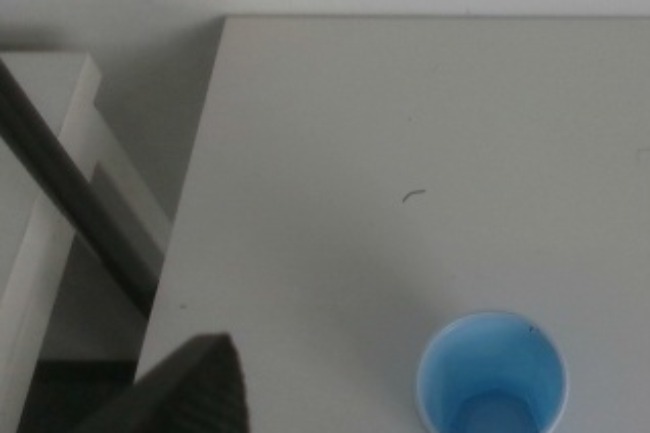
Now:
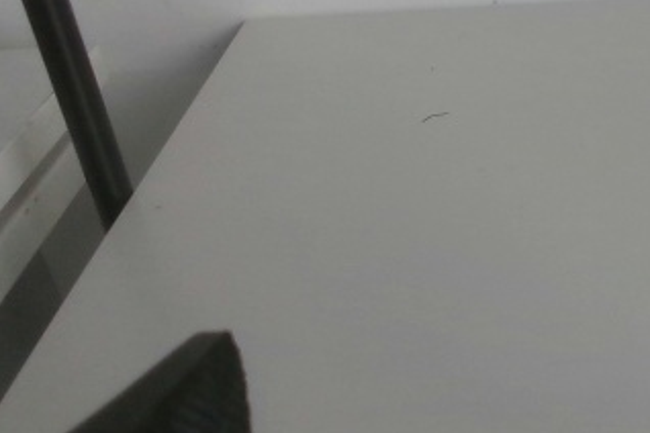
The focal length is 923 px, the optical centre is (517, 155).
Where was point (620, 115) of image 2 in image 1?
[576, 209]
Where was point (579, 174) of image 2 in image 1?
[537, 294]
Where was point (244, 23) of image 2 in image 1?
[225, 20]
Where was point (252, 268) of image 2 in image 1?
[273, 399]
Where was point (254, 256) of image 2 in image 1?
[273, 383]
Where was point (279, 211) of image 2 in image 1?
[287, 324]
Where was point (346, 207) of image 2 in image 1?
[343, 323]
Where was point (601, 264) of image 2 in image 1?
[549, 417]
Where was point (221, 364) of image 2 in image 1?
on the gripper
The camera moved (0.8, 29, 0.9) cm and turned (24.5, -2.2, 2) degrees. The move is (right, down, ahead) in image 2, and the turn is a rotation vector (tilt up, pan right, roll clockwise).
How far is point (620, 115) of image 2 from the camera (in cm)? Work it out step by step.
Same point in image 1: (576, 209)
Lens distortion: small
With the camera's turn undone = (576, 209) rotated by (-24.5, 2.2, -2) degrees = (632, 640)
Parallax in y = 640 - 115 = 525 px
Pixels from centre = 640 - 155 = 485 px
Depth = (focal length × move down - pixels from centre × move ahead) / parallax = (923 × 29 - 485 × 0.9) / 525 = (26767 - 436.5) / 525 = 26330.5 / 525 = 50.2 cm
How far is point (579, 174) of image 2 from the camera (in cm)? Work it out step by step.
Same point in image 1: (537, 294)
Lens distortion: small
With the camera's turn undone = (537, 294) rotated by (-24.5, 2.2, -2) degrees = (593, 755)
Parallax in y = 755 - 174 = 581 px
Pixels from centre = 755 - 155 = 600 px
Depth = (focal length × move down - pixels from centre × move ahead) / parallax = (923 × 29 - 600 × 0.9) / 581 = (26767 - 540) / 581 = 26227 / 581 = 45.1 cm
